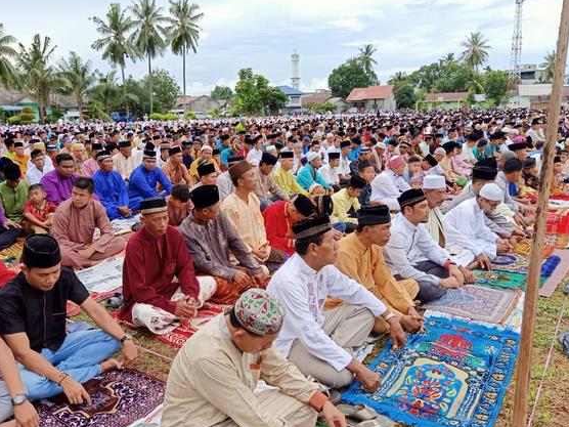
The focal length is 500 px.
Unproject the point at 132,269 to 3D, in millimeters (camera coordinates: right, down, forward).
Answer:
(-1235, 457, 4077)

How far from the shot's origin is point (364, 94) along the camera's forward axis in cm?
5701

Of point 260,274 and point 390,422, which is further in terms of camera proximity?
point 260,274

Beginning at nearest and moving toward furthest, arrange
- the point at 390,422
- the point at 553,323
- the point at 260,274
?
the point at 390,422
the point at 553,323
the point at 260,274

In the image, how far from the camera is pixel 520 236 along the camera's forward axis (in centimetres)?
644

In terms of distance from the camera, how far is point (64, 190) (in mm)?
6944

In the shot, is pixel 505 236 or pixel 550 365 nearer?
pixel 550 365

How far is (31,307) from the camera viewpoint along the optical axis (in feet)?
10.1

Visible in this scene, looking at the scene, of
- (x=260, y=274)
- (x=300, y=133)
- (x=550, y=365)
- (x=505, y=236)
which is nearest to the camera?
(x=550, y=365)

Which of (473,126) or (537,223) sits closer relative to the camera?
(537,223)

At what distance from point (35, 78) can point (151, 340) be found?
119 feet

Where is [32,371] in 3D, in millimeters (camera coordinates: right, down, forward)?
(-1484, 927, 2943)

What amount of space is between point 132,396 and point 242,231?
2.54 meters

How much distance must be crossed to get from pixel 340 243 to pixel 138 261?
1.64 meters

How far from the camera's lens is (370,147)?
36.9 ft

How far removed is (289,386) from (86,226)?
3.95 m

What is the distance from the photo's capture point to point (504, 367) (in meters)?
3.45

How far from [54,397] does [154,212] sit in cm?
151

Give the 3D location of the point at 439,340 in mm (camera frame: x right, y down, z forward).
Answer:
(1164, 953, 3814)

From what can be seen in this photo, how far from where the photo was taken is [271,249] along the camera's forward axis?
18.3ft

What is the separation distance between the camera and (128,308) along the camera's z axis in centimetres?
421

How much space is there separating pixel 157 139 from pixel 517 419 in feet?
38.6

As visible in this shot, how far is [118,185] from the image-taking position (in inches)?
301
